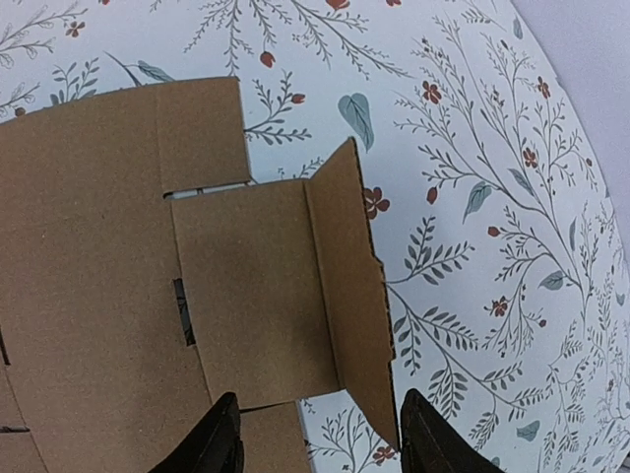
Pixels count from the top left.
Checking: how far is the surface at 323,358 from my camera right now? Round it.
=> 15 cm
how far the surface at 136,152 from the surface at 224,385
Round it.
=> 12 cm
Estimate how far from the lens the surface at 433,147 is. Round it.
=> 18 cm
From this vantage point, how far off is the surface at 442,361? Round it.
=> 17 cm
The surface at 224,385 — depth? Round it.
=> 14 cm
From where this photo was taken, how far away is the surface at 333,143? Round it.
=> 16 cm
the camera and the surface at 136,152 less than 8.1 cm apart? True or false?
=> false
